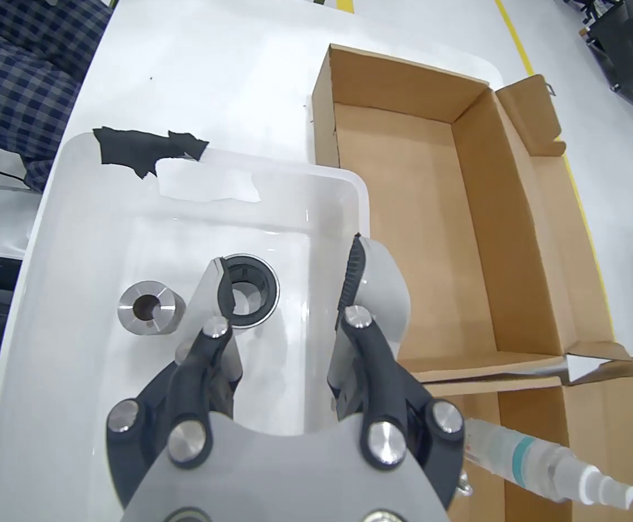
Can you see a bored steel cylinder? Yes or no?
Yes

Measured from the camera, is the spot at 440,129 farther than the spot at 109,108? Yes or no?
Yes

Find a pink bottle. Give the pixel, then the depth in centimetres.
I'd need a view that shows the pink bottle, and this one doesn't.

